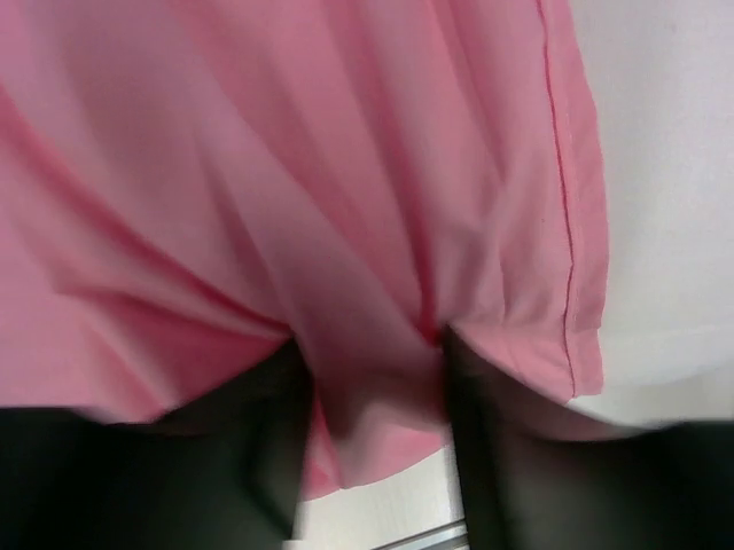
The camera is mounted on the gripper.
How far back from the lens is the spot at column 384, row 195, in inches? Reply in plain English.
Along the camera's viewing axis, the spot at column 384, row 195 is 5.4 inches out.

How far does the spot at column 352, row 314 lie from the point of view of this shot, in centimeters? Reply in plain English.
In this image, the depth of the spot at column 352, row 314 is roughly 13.2 centimeters.

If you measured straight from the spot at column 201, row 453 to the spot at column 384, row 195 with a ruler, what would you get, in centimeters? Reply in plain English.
The 3D distance between the spot at column 201, row 453 and the spot at column 384, row 195 comes to 9.8 centimeters.

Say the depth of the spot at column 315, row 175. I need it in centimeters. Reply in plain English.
Looking through the camera, the spot at column 315, row 175 is about 12.9 centimeters away.

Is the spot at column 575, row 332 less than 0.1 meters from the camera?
no

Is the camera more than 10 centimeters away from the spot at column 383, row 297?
yes

